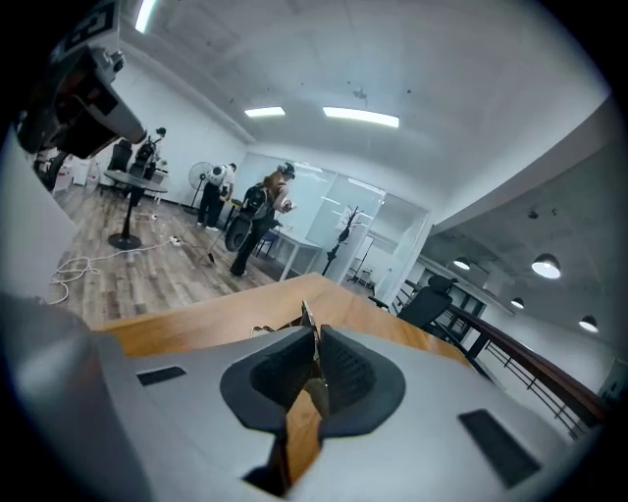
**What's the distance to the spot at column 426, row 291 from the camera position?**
1.33 meters

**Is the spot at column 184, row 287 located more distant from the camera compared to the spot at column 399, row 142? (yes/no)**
no

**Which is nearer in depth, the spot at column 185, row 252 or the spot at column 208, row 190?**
the spot at column 185, row 252

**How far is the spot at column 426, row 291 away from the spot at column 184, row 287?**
2.55 meters

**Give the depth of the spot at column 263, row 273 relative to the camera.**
2.63 meters

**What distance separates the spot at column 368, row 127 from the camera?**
2.69 meters

